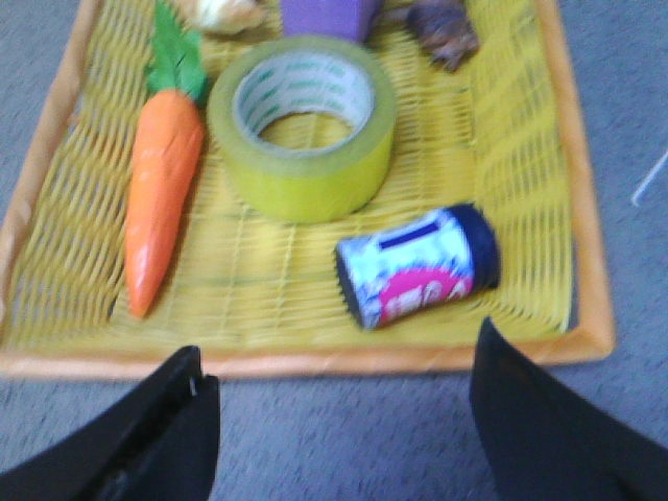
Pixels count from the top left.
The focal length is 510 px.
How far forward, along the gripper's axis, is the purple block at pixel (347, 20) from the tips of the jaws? 28.1 centimetres.
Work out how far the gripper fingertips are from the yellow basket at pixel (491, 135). 25.7 centimetres.
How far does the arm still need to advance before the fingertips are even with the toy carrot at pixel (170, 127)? 22.3 centimetres.
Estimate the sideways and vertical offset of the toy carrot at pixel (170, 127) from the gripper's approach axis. 10.3 centimetres left, 2.3 centimetres up.
